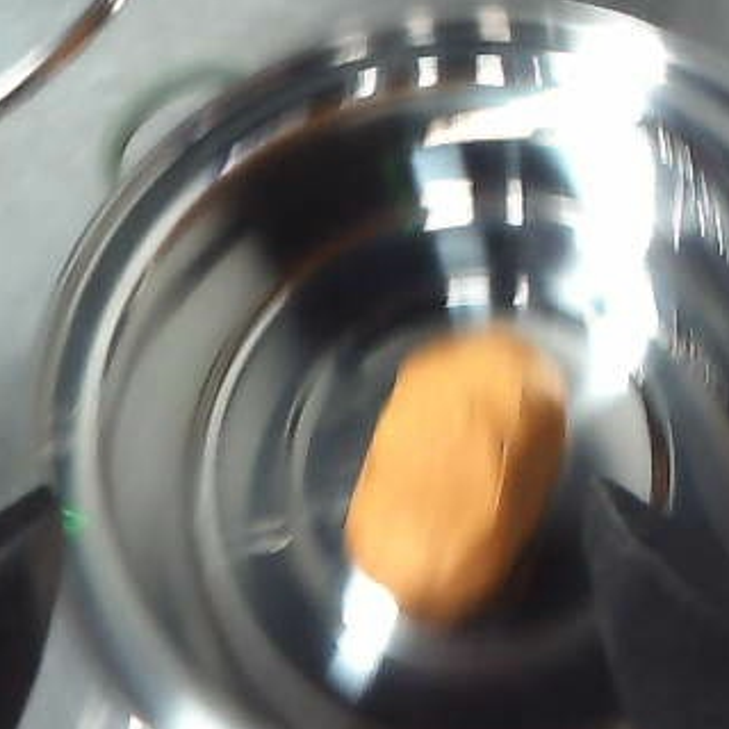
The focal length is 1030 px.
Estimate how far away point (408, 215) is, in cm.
38.0
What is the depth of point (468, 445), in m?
0.298
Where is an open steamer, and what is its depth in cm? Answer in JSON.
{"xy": [235, 388], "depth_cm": 38.5}
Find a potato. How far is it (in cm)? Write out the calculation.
Position in the image: (461, 465)
Edge pixels: (401, 608), (518, 331)
Size in the image = √((518 - 401)² + (608 - 331)²) = 301 px
Physical size ≈ 9.1 cm
Depth = focal length · physical size / size in the image = 1030 · 9.1 / 301 = 31.1 cm
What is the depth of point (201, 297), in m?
0.359
